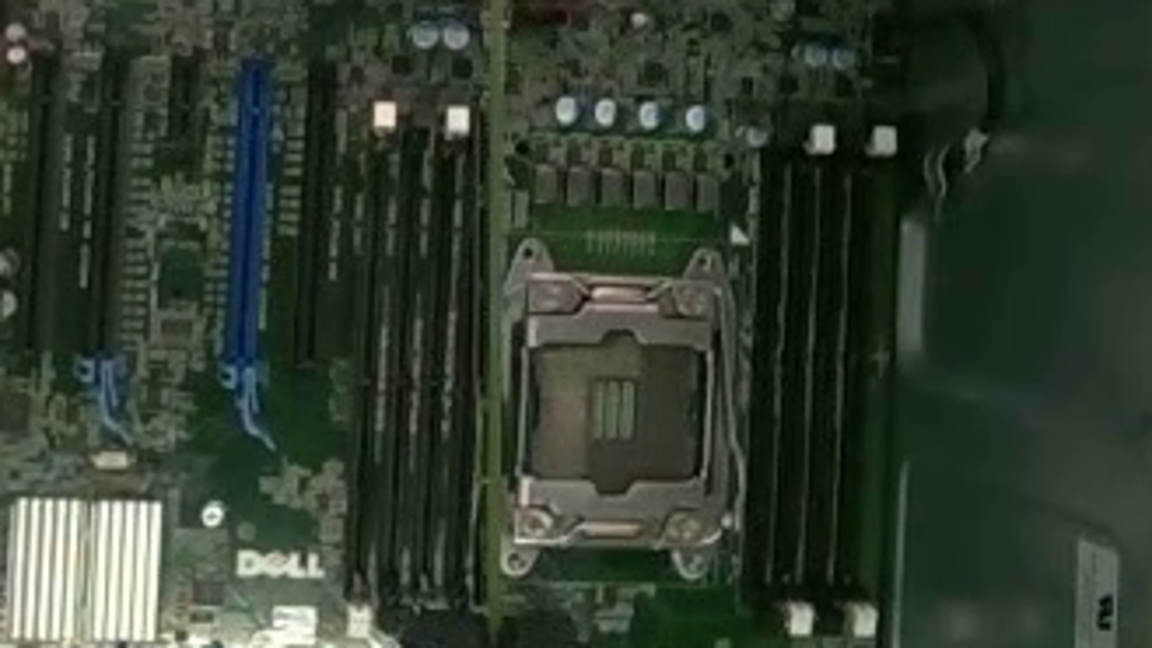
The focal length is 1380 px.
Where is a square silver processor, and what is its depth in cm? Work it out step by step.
Pixel: (625, 362)
Opposite edges: (621, 278), (621, 548)
Size in pixels = 548 - 278 = 270 px
Physical size ≈ 8.2 cm
Depth = focal length · physical size / size in pixels = 1380 · 8.2 / 270 = 41.9 cm
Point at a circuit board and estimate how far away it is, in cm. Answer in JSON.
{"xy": [204, 439], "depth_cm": 41.0}
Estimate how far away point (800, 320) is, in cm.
43.3
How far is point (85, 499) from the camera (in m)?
0.403
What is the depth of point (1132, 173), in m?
0.313
